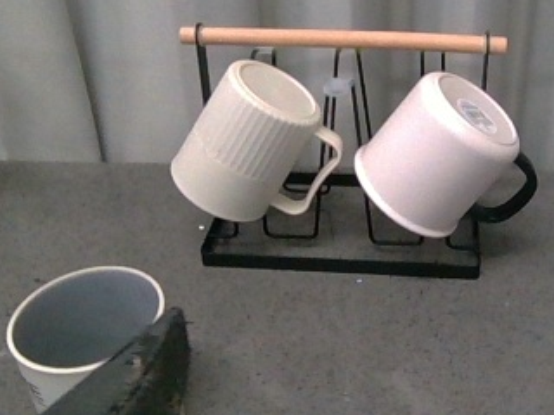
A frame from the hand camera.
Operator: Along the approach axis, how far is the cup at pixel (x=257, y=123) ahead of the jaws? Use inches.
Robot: The forward offset of the cup at pixel (x=257, y=123) from the gripper's fingertips along the tool axis is 14 inches.
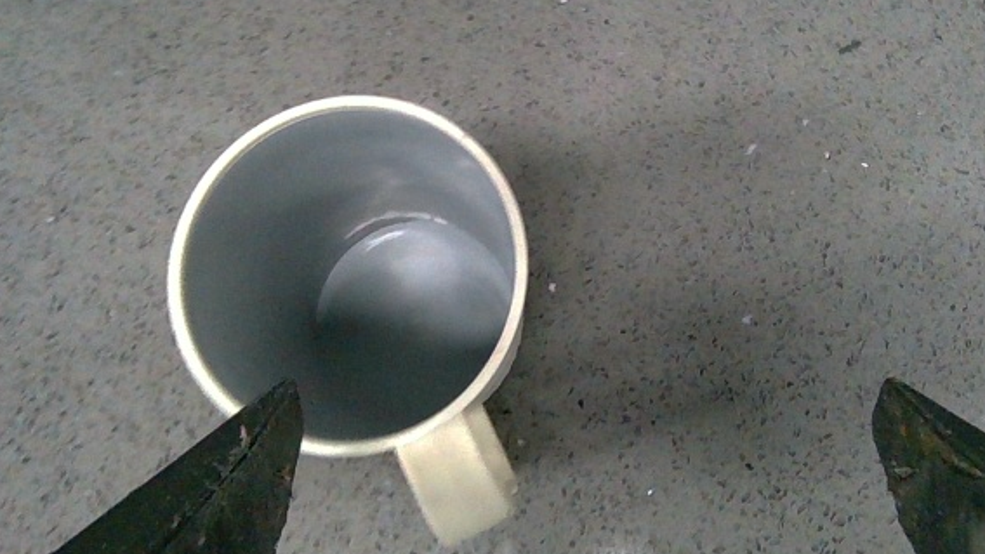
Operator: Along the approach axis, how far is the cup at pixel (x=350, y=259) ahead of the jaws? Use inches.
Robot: The forward offset of the cup at pixel (x=350, y=259) from the gripper's fingertips along the tool axis is 6 inches.
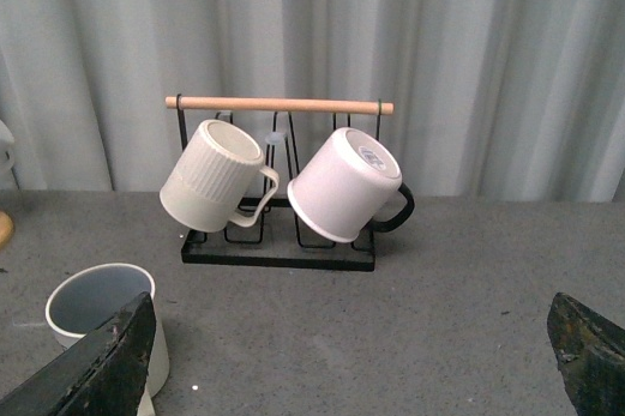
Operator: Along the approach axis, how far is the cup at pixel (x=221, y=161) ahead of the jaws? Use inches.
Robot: The forward offset of the cup at pixel (x=221, y=161) from the gripper's fingertips along the tool axis is 14 inches.
